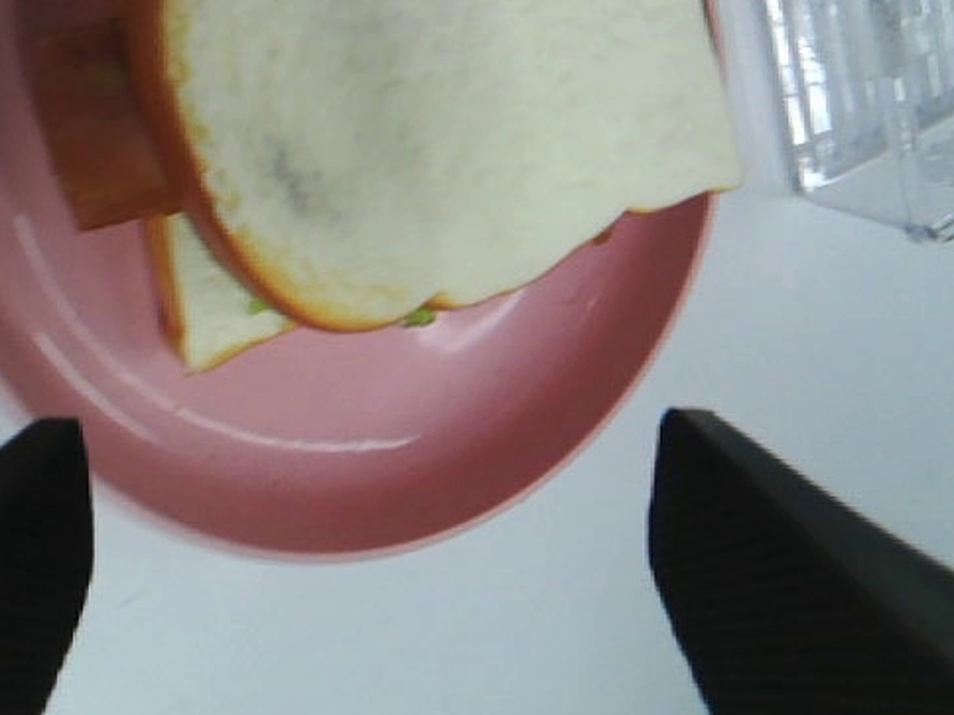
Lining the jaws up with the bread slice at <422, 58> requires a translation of 1.2 cm right and 3.5 cm up.
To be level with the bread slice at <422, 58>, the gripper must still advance 9.1 cm.
